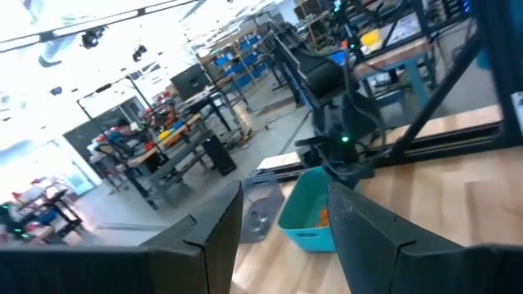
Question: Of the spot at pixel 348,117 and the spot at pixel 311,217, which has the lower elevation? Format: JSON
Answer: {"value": "spot at pixel 311,217"}

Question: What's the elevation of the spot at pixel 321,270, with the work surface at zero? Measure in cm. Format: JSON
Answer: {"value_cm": 0.0}

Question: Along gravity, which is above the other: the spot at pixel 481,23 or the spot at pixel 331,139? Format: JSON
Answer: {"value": "spot at pixel 481,23"}

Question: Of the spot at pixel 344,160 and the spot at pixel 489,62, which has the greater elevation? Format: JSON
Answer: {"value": "spot at pixel 489,62"}

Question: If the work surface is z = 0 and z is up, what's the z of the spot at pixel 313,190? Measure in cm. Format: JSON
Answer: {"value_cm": 3.0}

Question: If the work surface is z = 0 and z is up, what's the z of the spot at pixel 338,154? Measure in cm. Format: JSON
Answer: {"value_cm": 15.8}

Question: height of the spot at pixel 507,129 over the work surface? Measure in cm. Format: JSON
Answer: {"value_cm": 4.3}

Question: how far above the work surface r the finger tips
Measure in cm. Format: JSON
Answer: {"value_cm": 33.9}

